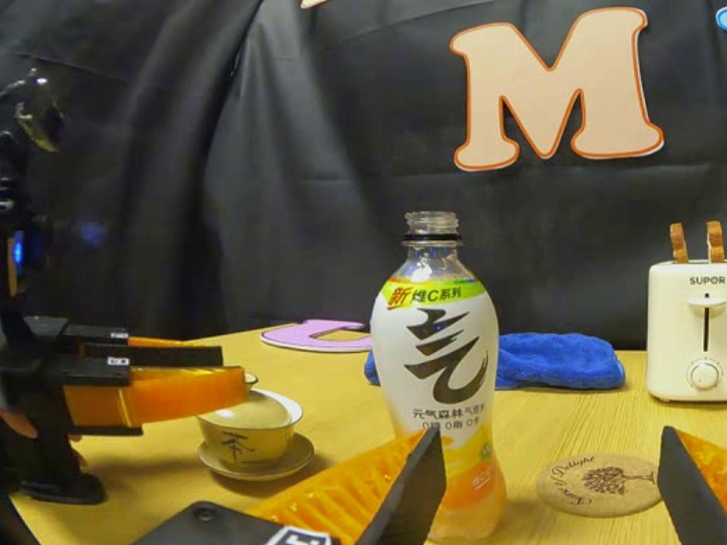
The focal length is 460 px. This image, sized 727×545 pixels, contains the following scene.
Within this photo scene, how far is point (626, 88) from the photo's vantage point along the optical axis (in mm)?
621

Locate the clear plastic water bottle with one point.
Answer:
(437, 373)

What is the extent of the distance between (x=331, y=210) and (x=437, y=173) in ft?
0.991

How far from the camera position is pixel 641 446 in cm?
29.9

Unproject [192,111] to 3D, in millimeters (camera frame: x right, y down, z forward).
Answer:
(-594, -526, 1264)

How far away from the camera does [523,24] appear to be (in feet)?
2.465

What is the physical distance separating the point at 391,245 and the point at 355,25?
0.702m

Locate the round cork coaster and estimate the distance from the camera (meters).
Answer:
[599, 484], 0.253 meters

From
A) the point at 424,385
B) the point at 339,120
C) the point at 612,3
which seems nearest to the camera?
the point at 424,385

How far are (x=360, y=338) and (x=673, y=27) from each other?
937 millimetres

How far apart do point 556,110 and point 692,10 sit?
0.361 metres

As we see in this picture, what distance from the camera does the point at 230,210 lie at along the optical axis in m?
1.293

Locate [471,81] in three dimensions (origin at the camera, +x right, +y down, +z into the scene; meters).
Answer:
(0.195, -0.447, 0.822)

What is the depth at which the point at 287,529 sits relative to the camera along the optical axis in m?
0.086

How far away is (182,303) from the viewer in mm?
1268

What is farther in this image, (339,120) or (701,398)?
(339,120)

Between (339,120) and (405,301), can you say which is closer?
(405,301)

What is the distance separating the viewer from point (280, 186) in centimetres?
119.4

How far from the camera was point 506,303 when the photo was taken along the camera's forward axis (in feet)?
2.649
